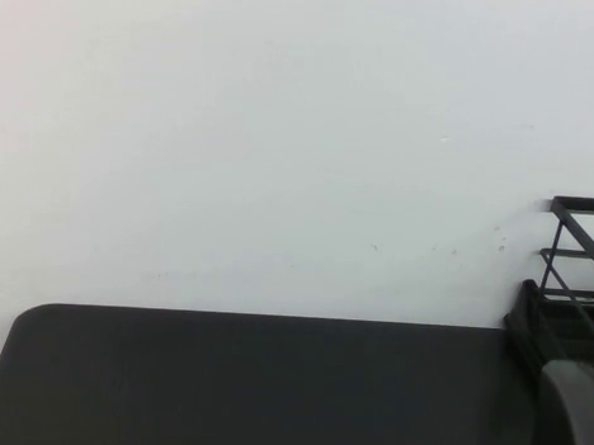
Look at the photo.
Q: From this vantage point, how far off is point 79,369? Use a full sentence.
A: Point 79,369 is at a depth of 60.5cm.
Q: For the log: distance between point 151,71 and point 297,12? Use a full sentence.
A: The distance from point 151,71 to point 297,12 is 12.3cm.
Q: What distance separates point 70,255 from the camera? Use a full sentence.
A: The camera is separated from point 70,255 by 67.4cm.
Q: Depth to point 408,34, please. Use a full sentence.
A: The range from the camera to point 408,34 is 60.5cm.
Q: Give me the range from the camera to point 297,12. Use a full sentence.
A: Along the camera's viewing axis, point 297,12 is 58.8cm out.
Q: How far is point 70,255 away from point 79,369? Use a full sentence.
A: The distance from point 70,255 to point 79,369 is 11.4cm.
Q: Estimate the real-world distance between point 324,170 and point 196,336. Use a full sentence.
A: The 3D distance between point 324,170 and point 196,336 comes to 18.1cm.
